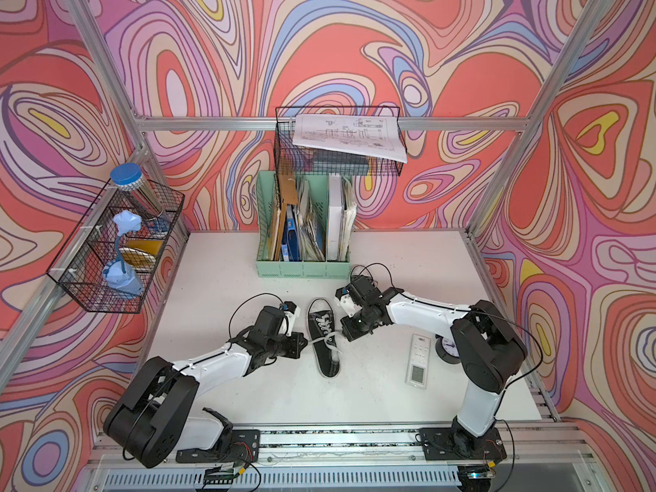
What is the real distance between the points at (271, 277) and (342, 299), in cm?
32.3
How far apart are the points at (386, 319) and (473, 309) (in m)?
0.205
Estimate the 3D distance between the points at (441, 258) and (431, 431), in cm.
61.0
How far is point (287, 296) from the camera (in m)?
1.030
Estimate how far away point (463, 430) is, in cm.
65.0
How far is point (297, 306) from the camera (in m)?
0.845
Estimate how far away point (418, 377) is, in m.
0.847
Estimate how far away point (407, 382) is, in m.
0.841
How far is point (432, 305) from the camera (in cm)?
58.7
